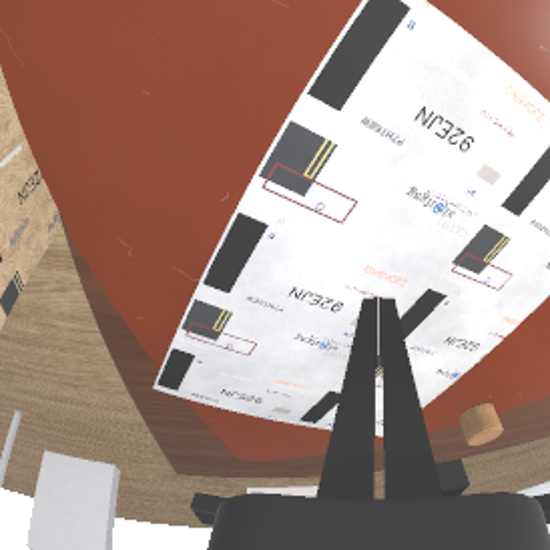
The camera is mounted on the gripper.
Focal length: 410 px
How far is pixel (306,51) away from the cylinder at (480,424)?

328 millimeters

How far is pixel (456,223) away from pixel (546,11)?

115 millimeters

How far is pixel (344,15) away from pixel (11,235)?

659 millimeters

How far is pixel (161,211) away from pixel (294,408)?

191 millimeters

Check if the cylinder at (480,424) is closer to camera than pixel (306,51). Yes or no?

no

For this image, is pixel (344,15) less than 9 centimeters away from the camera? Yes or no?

no

